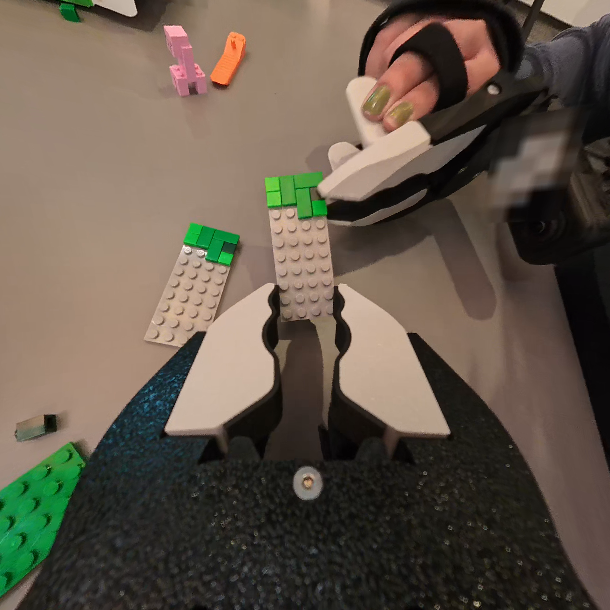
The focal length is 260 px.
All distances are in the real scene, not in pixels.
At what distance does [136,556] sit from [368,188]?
14.6cm

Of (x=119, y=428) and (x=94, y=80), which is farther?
(x=94, y=80)

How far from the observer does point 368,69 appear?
0.563 feet

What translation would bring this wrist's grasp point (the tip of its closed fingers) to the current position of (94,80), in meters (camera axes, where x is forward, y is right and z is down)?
(0.061, -0.169, -0.170)

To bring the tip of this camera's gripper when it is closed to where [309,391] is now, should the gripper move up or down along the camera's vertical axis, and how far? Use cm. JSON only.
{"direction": "down", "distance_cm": 6.0}

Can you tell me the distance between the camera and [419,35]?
0.121 metres

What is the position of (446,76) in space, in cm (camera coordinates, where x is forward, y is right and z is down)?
(12.0, 6.7, -10.7)

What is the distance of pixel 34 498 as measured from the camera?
0.104 m

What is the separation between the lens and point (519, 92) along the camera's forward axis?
0.398 ft

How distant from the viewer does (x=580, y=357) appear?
20.4 cm

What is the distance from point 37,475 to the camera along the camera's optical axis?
0.349 feet

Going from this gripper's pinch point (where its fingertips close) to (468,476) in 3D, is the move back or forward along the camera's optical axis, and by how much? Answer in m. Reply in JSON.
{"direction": "back", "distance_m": 0.090}

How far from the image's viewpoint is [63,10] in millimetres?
217

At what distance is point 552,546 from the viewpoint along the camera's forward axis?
0.045m

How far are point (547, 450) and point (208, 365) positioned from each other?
22.4 centimetres

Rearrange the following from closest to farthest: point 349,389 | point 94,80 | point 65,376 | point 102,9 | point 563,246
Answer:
point 349,389 < point 65,376 < point 563,246 < point 94,80 < point 102,9

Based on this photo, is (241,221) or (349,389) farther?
(241,221)

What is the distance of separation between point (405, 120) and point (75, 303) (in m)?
0.198

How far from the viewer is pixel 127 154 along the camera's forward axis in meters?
0.186

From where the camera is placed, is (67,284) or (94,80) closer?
(67,284)

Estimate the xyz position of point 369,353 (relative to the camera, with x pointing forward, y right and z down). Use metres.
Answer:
(0.085, 0.021, 0.016)

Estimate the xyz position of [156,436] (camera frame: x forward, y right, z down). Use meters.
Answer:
(0.061, -0.035, 0.031)

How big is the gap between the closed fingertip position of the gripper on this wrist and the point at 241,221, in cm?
8.1

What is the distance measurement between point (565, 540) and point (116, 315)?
0.954ft

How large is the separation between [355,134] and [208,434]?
286 mm

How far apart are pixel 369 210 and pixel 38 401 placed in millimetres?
201

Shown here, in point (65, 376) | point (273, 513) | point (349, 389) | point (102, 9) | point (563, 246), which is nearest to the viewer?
point (273, 513)
